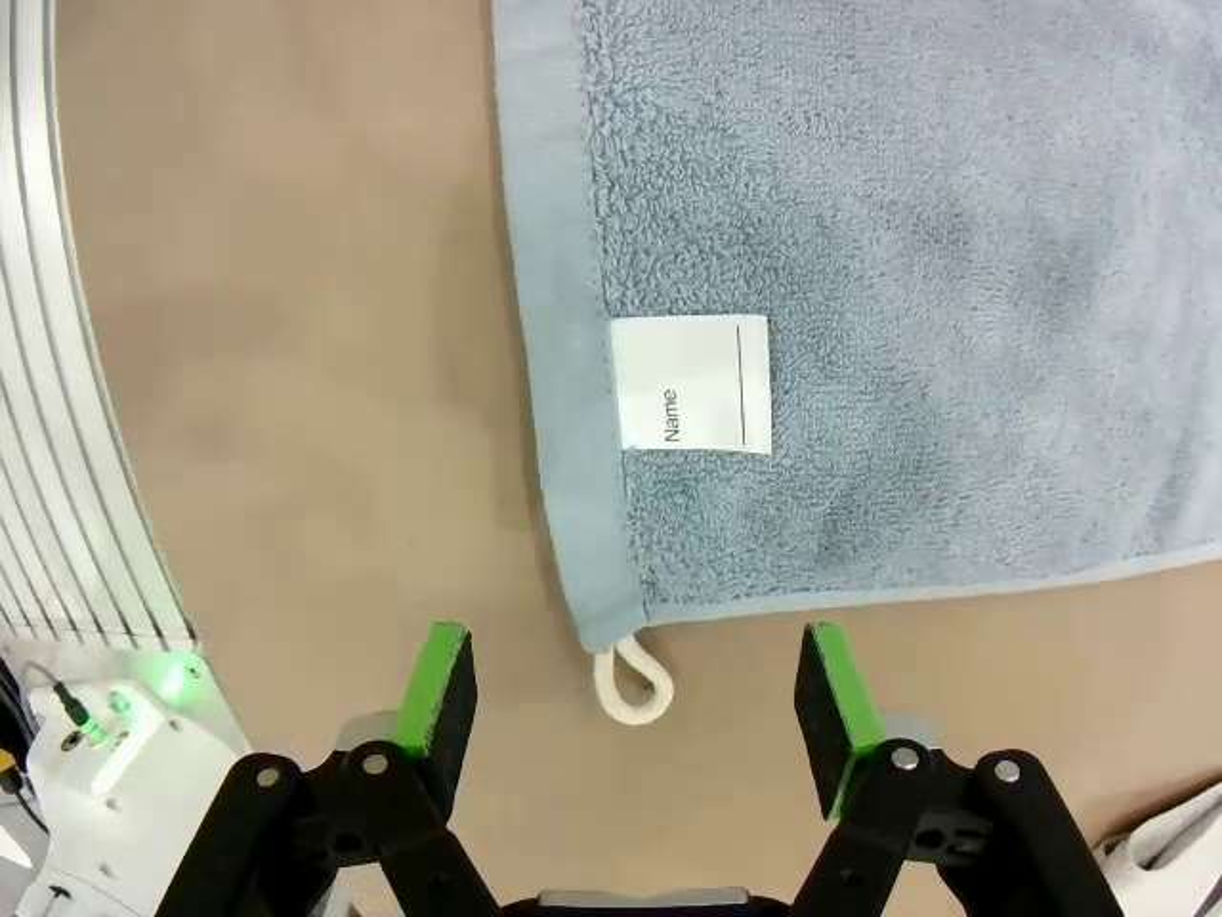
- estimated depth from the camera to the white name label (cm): 15.1
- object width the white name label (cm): 3.4
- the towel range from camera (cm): 13.6
